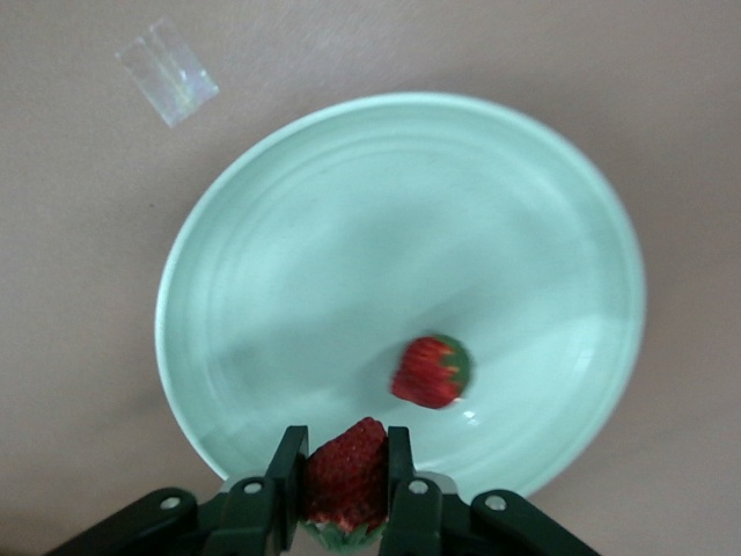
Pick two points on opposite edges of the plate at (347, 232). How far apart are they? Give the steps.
True size ≈ 19.5 cm
Edges: (161, 278), (644, 308)
Size in the image = √((644 - 161)² + (308 - 278)²) = 484 px
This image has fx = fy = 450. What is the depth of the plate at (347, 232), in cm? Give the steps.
Depth = focal length × true size / size in the image = 450 × 19.5 / 484 = 18.1 cm
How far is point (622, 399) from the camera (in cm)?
23.4
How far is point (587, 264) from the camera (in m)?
0.191
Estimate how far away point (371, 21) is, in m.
0.166
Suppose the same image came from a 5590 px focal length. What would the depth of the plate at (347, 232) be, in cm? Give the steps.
Depth = focal length × true size / size in the image = 5590 × 19.5 / 484 = 225.2 cm
